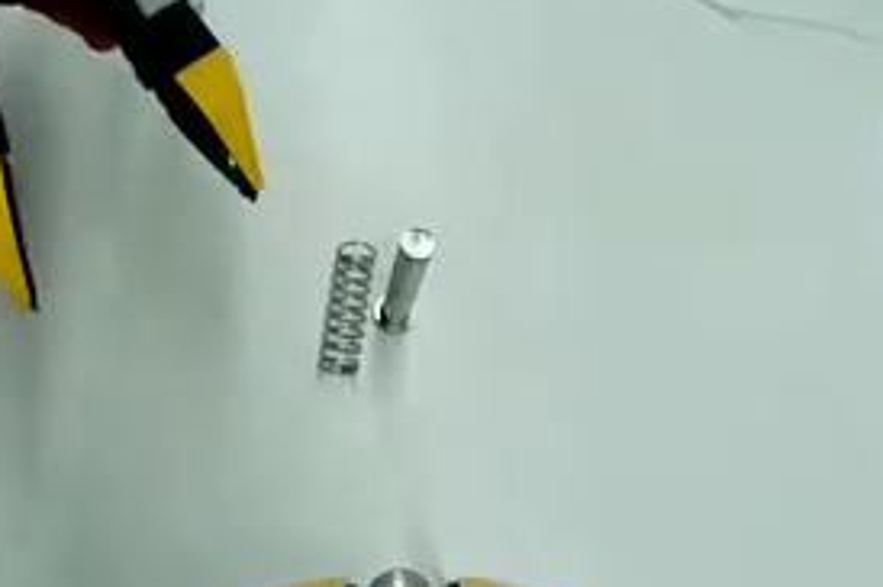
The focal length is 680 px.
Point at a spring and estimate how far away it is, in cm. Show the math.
Location: (346, 314)
Endpoints: (337, 371), (358, 244)
Size in the image = √((358 - 337)² + (371 - 244)²) = 129 px
Physical size ≈ 5.1 cm
Depth = focal length × physical size / size in the image = 680 × 5.1 / 129 = 26.9 cm
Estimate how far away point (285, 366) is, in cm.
25.4
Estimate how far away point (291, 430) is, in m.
0.24
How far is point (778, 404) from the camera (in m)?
0.28
